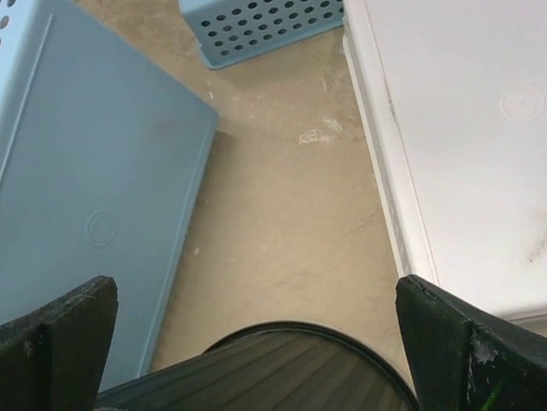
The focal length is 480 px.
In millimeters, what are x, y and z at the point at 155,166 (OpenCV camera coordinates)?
(-95, -31, 379)

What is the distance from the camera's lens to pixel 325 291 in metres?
0.412

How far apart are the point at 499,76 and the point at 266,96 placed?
21.2 centimetres

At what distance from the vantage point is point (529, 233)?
303 mm

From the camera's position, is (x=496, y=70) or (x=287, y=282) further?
(x=287, y=282)

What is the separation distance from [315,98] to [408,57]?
0.118 metres

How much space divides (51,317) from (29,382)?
0.018 metres

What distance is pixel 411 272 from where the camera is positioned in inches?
12.74

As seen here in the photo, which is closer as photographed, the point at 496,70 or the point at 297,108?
the point at 496,70

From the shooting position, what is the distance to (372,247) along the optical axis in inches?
16.16

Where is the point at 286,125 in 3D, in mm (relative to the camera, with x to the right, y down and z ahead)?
(12, -75, 455)

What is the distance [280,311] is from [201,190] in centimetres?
14.1

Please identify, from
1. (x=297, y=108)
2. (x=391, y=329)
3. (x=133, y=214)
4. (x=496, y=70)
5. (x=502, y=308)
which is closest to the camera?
(x=502, y=308)

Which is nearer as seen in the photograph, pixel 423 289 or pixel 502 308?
pixel 423 289

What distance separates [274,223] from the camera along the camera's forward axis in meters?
0.438

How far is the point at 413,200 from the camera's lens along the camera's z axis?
0.328 m

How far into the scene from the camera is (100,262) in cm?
33.9

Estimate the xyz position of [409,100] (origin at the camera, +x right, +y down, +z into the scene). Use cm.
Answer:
(9.6, -7.4, 34.3)

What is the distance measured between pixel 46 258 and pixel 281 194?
21.5cm

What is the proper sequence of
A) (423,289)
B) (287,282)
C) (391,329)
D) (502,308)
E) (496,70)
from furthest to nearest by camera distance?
(287,282) > (391,329) > (496,70) > (502,308) > (423,289)

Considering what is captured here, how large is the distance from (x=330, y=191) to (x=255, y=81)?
136 mm

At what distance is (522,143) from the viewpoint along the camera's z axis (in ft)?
1.037

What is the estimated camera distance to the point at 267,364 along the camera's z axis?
25.2cm
